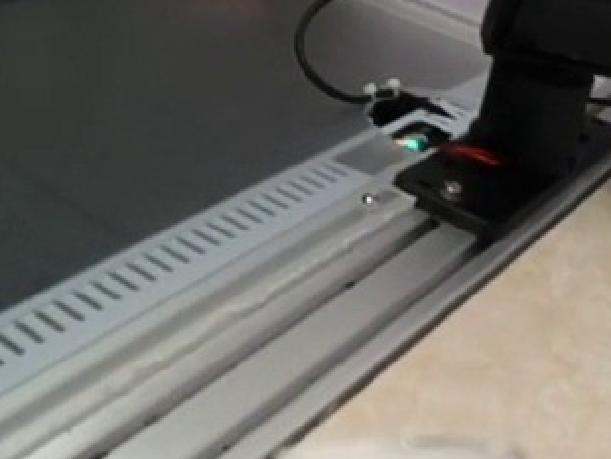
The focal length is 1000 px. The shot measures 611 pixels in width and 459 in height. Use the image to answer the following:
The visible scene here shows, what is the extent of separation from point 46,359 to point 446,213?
233mm

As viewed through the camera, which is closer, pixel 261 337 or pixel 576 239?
pixel 261 337

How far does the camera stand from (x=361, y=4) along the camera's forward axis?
2.698ft

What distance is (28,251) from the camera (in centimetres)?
45.5

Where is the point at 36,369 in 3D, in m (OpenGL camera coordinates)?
(-0.106, -0.055, -0.390)

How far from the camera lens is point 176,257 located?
1.534 feet

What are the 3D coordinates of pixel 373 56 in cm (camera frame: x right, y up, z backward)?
(4.9, 12.7, -72.6)

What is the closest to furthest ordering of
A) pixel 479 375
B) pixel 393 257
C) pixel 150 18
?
pixel 479 375, pixel 393 257, pixel 150 18

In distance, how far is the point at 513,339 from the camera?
0.454m

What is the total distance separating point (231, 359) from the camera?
0.418 meters

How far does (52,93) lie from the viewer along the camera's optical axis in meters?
0.594

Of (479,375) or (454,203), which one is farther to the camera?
(454,203)

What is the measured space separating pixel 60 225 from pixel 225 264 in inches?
3.27

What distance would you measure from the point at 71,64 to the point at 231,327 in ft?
0.913

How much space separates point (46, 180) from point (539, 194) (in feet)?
0.882

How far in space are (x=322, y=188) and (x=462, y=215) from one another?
77 millimetres

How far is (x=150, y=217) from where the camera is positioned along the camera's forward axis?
0.495 m

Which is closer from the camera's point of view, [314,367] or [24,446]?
[24,446]

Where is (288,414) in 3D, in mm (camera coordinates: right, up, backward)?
(-7, -72, -391)

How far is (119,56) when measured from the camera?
655 mm

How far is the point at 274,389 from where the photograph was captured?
40.2 centimetres

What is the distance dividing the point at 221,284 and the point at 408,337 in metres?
0.088

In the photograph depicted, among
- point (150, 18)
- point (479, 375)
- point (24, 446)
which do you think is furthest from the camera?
point (150, 18)
